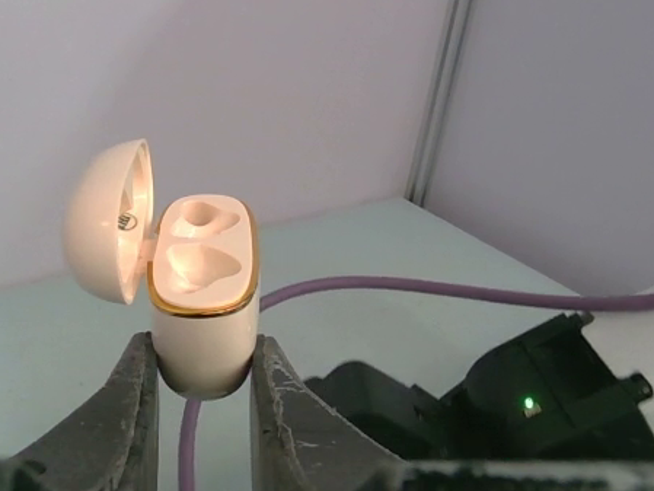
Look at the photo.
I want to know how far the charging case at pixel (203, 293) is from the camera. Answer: I'd say 11.7 cm.
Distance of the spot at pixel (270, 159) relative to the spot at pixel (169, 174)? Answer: That's roughly 16.5 cm.
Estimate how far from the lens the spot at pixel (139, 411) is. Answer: The depth is 9.2 cm.
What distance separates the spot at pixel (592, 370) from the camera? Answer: Looks like 29.4 cm.
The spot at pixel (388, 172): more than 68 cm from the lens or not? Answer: yes
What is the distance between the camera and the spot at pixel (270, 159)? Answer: Roughly 92.5 cm.
